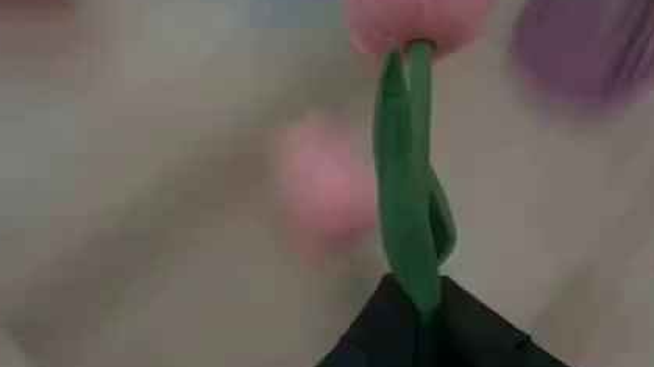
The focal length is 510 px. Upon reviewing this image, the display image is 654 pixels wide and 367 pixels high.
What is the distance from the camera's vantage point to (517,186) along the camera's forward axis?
206 millimetres

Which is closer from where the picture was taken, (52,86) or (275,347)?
(275,347)

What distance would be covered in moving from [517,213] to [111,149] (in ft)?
0.53

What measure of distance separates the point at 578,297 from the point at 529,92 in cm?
9.4

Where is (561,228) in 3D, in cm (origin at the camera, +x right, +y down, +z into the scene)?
(9.7, 1.9, 20.0)

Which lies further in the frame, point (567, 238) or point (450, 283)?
point (567, 238)

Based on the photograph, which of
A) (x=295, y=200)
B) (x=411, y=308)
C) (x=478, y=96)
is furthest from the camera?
(x=478, y=96)

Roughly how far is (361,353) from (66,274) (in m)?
0.15

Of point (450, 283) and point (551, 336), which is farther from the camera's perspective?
point (551, 336)

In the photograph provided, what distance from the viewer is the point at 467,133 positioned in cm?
21.4

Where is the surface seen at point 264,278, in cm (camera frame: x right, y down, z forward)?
(-2.2, 3.5, 18.5)

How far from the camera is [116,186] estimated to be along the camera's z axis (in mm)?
196

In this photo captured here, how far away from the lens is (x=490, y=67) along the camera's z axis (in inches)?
9.01

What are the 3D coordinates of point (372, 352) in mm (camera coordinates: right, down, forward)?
(6, 23, 68)

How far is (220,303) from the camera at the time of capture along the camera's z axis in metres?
0.18

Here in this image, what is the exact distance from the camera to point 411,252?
0.10 m

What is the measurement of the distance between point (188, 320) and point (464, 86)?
0.15 metres

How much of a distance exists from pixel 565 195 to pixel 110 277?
18.0 centimetres

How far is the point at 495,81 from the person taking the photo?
226 mm

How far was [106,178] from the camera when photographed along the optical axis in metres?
0.20

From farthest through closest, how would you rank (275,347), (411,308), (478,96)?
(478,96) → (275,347) → (411,308)

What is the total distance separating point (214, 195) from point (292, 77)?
6.1 cm

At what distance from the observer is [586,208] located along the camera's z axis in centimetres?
20.4
